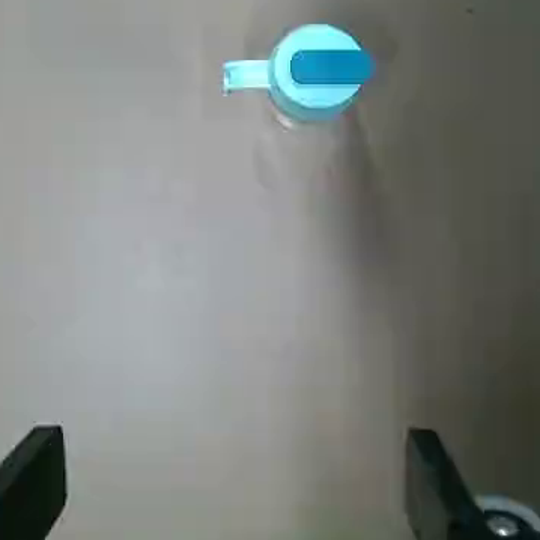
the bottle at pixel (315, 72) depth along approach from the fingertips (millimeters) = 249
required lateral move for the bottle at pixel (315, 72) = right
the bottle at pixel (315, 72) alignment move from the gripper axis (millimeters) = right: 34 / up: 137
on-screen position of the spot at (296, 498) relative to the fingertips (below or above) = below
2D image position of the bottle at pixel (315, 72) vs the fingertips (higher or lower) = higher
